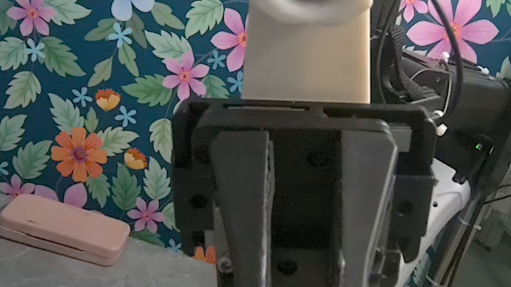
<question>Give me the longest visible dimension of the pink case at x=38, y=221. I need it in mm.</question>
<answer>approximately 166 mm</answer>
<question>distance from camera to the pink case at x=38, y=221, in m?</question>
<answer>approximately 0.621 m</answer>
